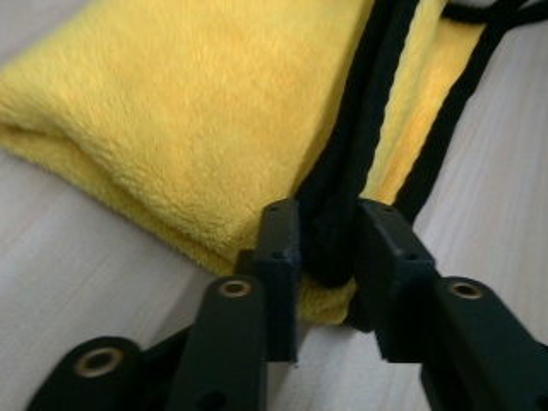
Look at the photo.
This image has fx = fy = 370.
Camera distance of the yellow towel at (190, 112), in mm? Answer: 137
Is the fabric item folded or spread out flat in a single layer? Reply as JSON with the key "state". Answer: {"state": "folded"}
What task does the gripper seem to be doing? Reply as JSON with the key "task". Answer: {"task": "grasping or handling a cloth by its edge"}
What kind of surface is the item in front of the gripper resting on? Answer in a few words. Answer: A pale, wood-grain surface
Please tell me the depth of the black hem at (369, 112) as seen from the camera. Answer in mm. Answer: 119
